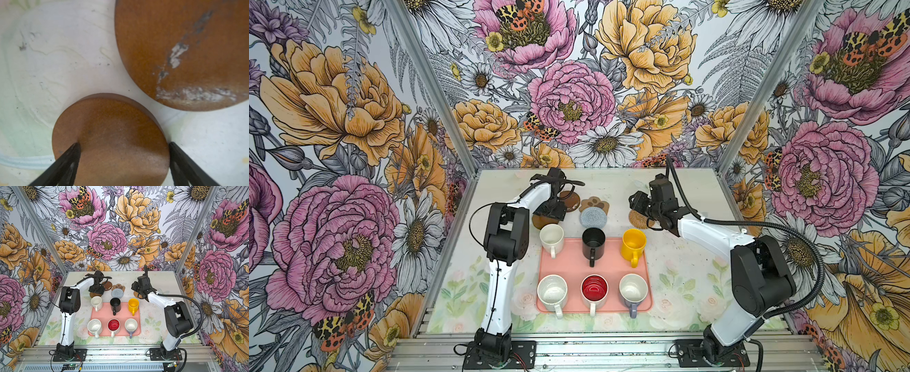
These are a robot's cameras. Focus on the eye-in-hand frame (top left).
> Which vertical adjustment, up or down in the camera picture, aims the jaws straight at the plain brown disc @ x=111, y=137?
up
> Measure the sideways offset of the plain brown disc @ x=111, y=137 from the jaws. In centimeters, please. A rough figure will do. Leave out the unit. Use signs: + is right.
-1
